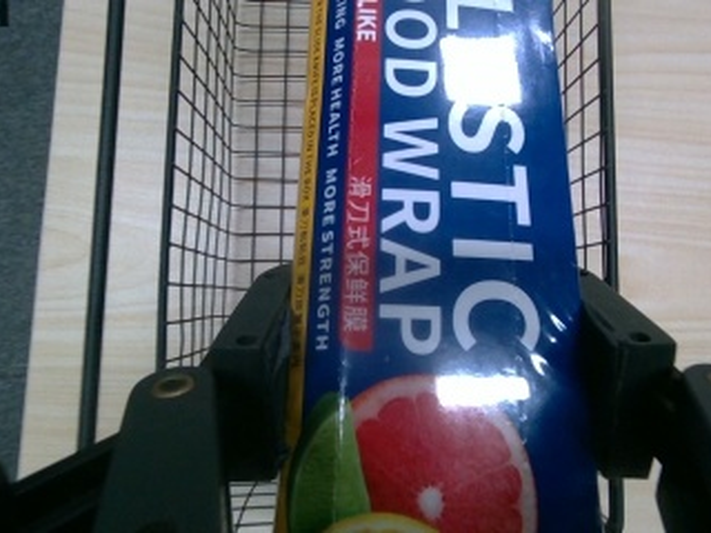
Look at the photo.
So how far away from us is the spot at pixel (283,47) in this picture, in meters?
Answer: That's 0.240 m.
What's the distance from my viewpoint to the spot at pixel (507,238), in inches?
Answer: About 3.3 in from the camera.
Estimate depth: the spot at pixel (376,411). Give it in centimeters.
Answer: It's 7.4 cm away.
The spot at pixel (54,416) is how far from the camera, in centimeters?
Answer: The camera is 22.9 cm from the spot at pixel (54,416).
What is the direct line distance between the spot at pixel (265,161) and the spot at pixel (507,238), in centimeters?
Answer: Straight line: 17.4 cm.
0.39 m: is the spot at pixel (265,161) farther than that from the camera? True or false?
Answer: false
